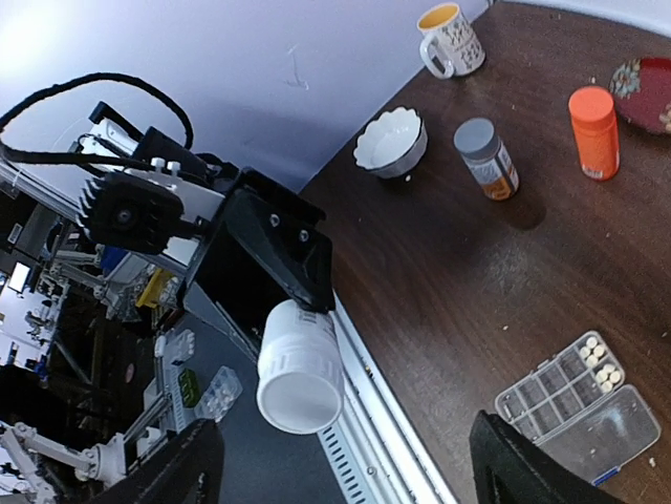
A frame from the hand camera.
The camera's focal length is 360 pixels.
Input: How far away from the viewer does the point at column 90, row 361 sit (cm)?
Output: 306.6 cm
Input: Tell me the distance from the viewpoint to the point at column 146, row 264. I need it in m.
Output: 0.928 m
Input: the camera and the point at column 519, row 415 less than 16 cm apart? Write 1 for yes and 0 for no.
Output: 0
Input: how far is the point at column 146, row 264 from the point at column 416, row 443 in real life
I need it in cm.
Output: 88.1 cm
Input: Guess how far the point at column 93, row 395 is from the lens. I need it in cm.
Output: 264.2 cm
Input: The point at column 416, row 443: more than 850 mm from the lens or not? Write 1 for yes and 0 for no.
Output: 0
